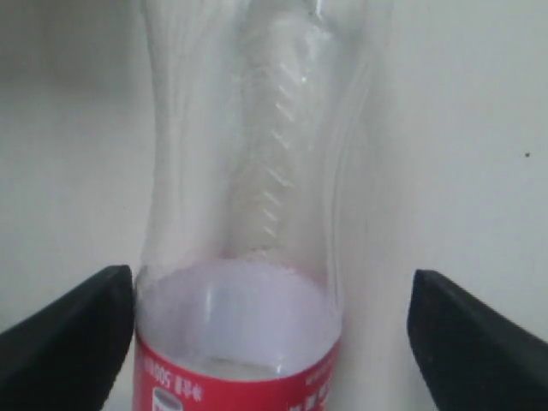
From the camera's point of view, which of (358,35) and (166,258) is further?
(166,258)

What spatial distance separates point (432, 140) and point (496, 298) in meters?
0.061

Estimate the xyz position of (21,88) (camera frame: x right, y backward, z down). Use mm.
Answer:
(-95, -162, -37)

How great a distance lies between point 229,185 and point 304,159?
3.0 cm

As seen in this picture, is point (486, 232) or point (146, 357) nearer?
point (146, 357)

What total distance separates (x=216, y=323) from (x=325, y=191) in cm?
6.4

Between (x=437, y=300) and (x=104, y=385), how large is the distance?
0.083 m

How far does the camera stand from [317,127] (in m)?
0.146

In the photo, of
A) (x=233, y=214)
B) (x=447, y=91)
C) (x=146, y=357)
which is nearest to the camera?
(x=146, y=357)

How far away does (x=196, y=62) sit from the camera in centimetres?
14.8

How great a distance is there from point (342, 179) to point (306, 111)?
0.027 m

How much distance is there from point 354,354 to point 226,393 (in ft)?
0.258

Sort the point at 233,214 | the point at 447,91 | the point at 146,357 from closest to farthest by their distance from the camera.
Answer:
the point at 146,357, the point at 447,91, the point at 233,214

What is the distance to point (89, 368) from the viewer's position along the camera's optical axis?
0.307ft

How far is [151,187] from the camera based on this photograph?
16.3cm

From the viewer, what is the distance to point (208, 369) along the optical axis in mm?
103

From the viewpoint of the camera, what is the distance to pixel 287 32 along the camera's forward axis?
0.460 ft

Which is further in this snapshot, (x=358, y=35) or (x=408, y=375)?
(x=408, y=375)

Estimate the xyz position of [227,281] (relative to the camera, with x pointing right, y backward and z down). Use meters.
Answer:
(-0.012, -0.115, 0.026)

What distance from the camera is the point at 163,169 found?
16.0cm

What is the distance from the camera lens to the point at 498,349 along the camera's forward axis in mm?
79

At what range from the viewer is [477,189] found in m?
0.142

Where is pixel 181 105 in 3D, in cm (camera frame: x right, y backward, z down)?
(-3.3, -15.3, -2.9)
